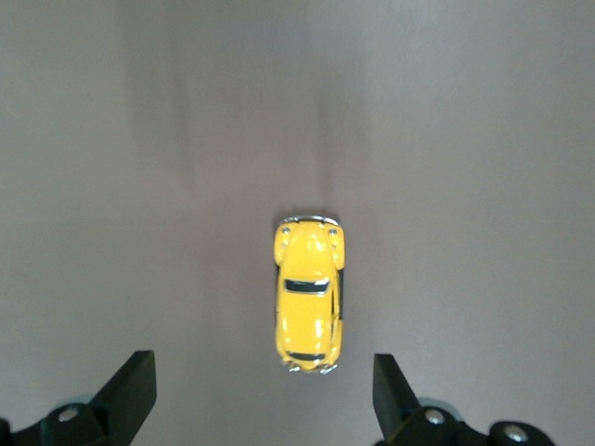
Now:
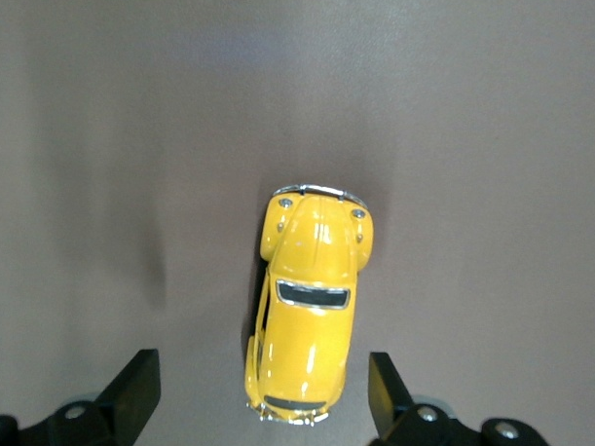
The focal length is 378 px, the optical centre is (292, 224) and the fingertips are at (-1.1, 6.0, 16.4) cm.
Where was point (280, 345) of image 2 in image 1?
[289, 320]
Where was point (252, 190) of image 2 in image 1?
[268, 222]
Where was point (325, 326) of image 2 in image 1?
[315, 306]
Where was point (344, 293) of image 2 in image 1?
[326, 284]
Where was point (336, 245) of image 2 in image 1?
[318, 254]
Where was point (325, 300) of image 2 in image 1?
[314, 289]
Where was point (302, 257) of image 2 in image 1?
[298, 263]
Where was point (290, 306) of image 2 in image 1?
[292, 294]
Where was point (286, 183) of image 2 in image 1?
[288, 215]
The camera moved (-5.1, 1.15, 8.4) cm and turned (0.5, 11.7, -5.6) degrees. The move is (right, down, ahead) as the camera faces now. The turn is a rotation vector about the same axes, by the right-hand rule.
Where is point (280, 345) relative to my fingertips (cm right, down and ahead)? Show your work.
Match in image 1: (289, 320)
Lens distortion: small
Corrected for the turn = (289, 320) rotated by (-0.5, -11.7, 5.6) degrees = (201, 321)
Parallax in x = 201 - 280 = -79 px
Pixels from centre = 201 - 292 = -91 px
Depth = (focal length * move right - pixels from centre * move ahead) / parallax = (378 * (-5.1) - (-91) * 8.4) / (-79) = (-1927.8 - (-764.4)) / (-79) = -1163.4 / (-79) = 14.7 cm
Right of the camera = (x - centre x) * depth / focal length = (280 - 292) * 14.7 / 378 = -0.5 cm
Down from the camera = (y - centre y) * depth / focal length = (345 - 224) * 14.7 / 378 = 4.7 cm
From the fingertips = (right, down, depth) - fingertips = (-0.5, 4.7, 14.7) - (-1.1, 6.0, 16.4) = (0.6, -1.3, -1.7) cm
Between the fingers? maybe
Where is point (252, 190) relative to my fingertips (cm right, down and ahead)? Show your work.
Match in image 1: (268, 222)
Lens distortion: small
Corrected for the turn = (268, 222) rotated by (-0.5, -11.7, 5.6) degrees = (189, 219)
Parallax in x = 189 - 252 = -63 px
Pixels from centre = 189 - 292 = -103 px
Depth = (focal length * move right - pixels from centre * move ahead) / parallax = (378 * (-5.1) - (-103) * 8.4) / (-63) = (-1927.8 - (-865.2)) / (-63) = -1062.6 / (-63) = 16.9 cm
Right of the camera = (x - centre x) * depth / focal length = (252 - 292) * 16.9 / 378 = -1.8 cm
Down from the camera = (y - centre y) * depth / focal length = (190 - 224) * 16.9 / 378 = -1.5 cm
From the fingertips = (right, down, depth) - fingertips = (-1.8, -1.5, 16.9) - (-1.1, 6.0, 16.4) = (-0.7, -7.5, 0.5) cm
Between the fingers? no
